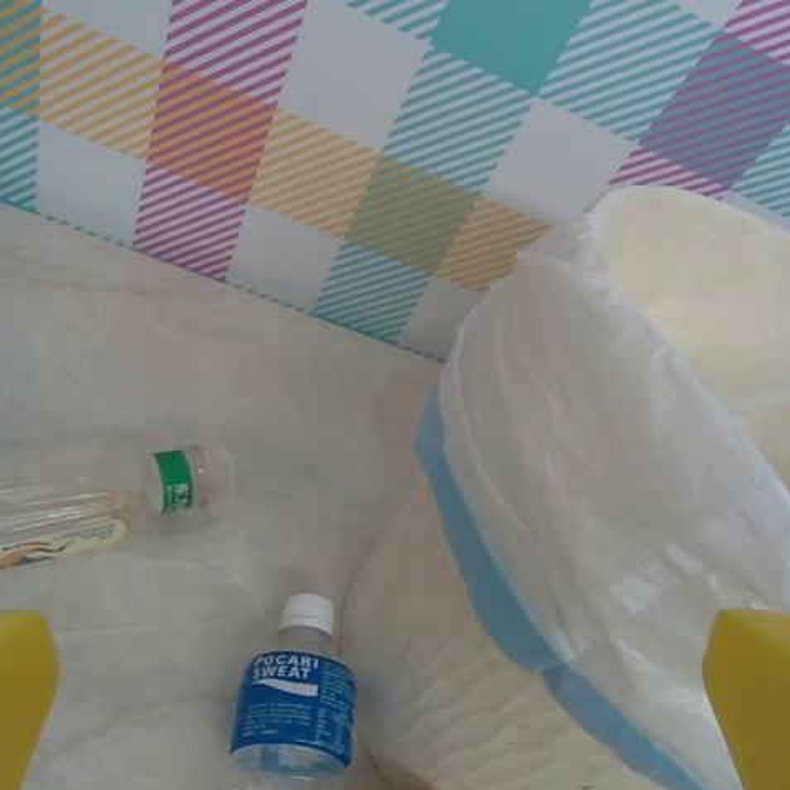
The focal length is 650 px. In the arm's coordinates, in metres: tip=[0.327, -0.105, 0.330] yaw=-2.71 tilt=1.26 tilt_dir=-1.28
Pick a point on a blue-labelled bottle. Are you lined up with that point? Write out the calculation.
Blue-labelled bottle: at (293, 721)
Where the gripper would land if lowered vertically: below the image
Gap right in the image ≈ 0.063 m
Gap up in the image ≈ 0.071 m
Image right, in the arm's axes = (cos(yaw), sin(yaw)) = (cos(-2.71), sin(-2.71)) = (-0.908, -0.418)
Image up, in the arm's axes = (-sin(yaw), cos(yaw)) = (0.418, -0.908)
Move = gap right × image right + gap up × image up = 0.063 × (-0.908, -0.418) + 0.071 × (0.418, -0.908) = (-0.028, -0.091) m
Target = tip + move = (0.327, -0.105) + (-0.028, -0.091) = (0.299, -0.196) m
Length of the move = √((-0.028)² + (-0.091)²) = 0.095 m
Lined up (within 0.02 m)? 0.095 ≥ 0.02, so no
